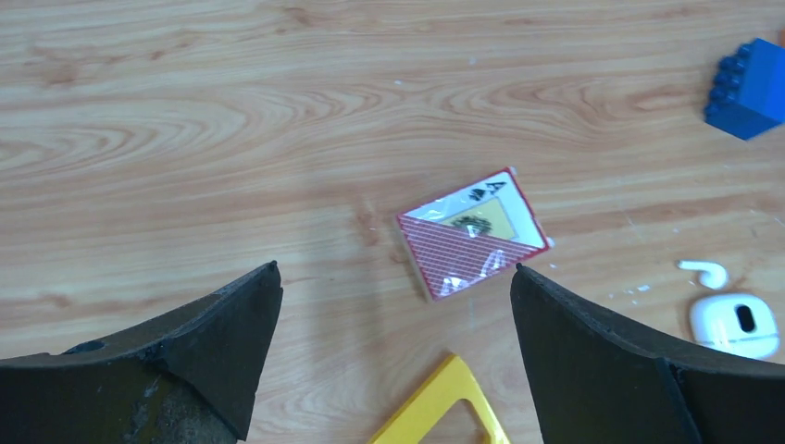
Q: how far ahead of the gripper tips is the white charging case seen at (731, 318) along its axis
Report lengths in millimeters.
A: 40 mm.
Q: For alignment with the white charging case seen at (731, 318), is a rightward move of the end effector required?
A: Yes.
